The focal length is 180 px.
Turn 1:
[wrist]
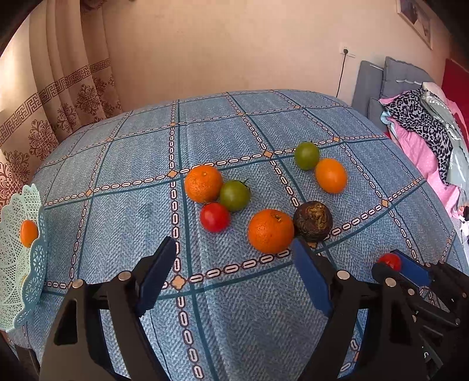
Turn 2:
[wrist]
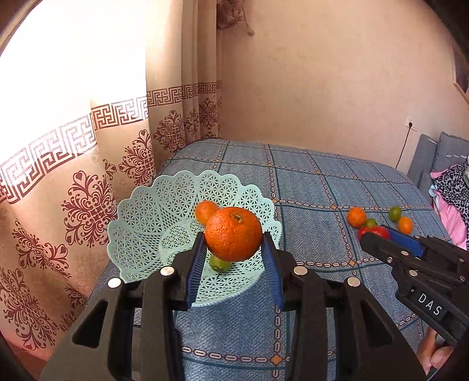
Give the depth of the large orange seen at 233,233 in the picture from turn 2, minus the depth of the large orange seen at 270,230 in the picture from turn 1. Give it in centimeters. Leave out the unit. -3.0
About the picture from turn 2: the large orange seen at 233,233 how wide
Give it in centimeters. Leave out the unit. 3.7
